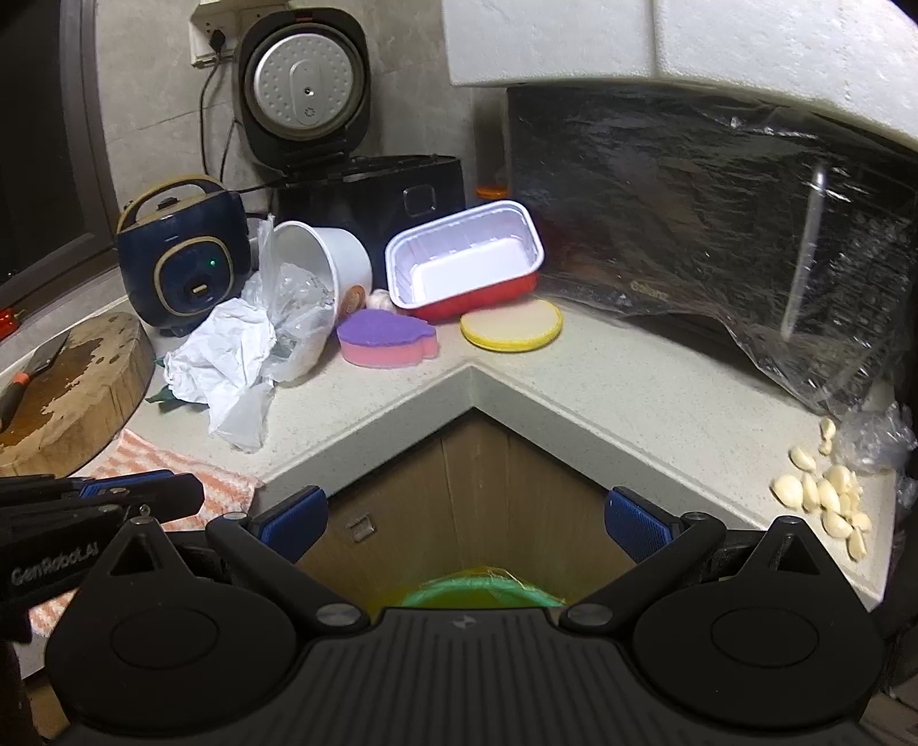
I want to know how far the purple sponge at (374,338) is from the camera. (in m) 0.424 meters
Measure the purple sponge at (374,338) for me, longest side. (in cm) 10.5 centimeters
